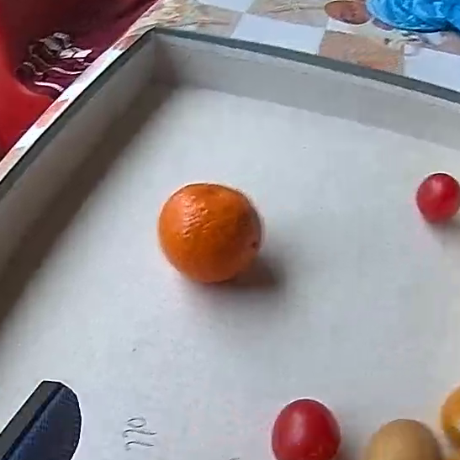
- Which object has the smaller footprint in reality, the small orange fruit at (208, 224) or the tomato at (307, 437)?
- the tomato
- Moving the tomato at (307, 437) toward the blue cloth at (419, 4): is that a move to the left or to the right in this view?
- right
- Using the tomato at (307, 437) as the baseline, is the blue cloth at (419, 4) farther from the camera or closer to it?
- farther
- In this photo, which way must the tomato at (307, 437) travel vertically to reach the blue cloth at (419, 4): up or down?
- up
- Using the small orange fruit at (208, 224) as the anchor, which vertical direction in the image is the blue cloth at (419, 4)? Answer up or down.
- up
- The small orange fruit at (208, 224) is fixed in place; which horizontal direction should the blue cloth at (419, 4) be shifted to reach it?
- left
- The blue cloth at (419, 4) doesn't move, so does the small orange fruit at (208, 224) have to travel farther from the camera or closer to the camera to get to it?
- farther
